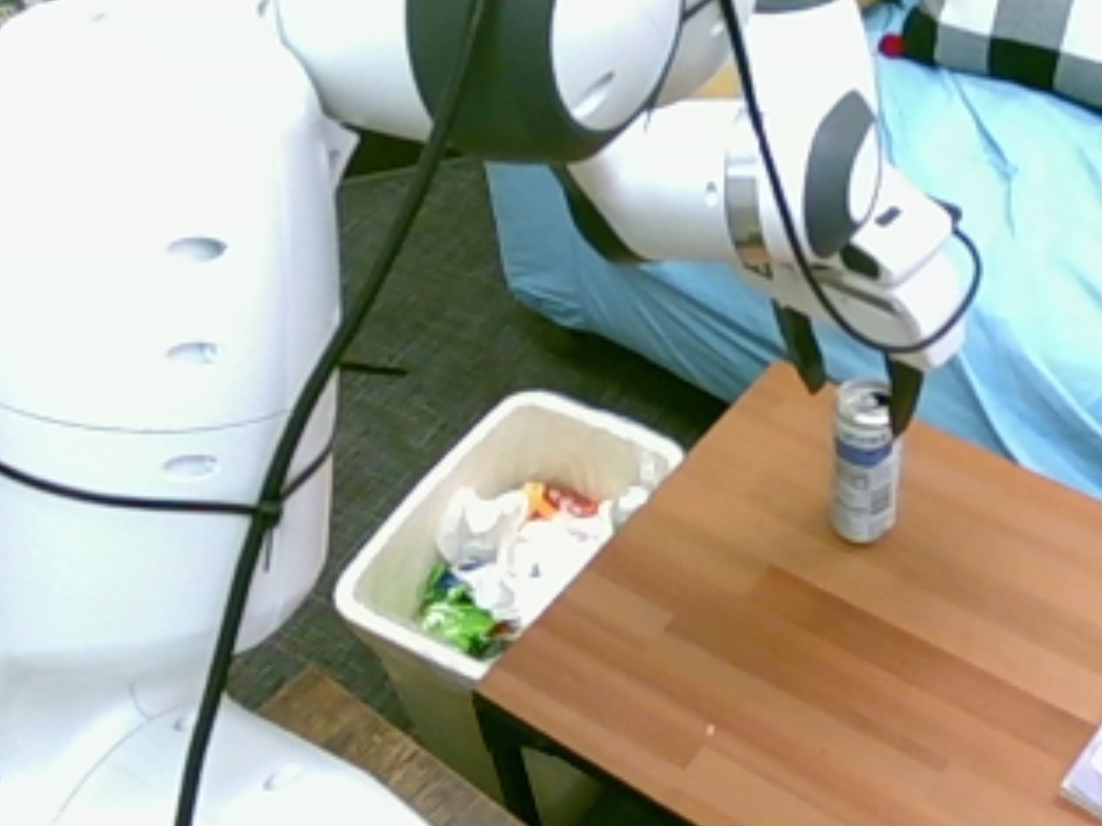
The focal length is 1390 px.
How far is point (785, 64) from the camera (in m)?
0.802
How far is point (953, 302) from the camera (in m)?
0.920
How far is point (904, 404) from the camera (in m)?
1.012
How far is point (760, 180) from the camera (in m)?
0.783
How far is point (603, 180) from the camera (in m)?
0.785
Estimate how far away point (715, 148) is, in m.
0.793
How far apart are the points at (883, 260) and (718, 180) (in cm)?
14.1
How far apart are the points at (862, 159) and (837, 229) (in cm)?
4.4
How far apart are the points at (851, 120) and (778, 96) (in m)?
0.044
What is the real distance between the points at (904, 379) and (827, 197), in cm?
23.6
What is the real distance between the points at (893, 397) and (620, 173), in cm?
30.2
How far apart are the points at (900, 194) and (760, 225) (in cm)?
15.4
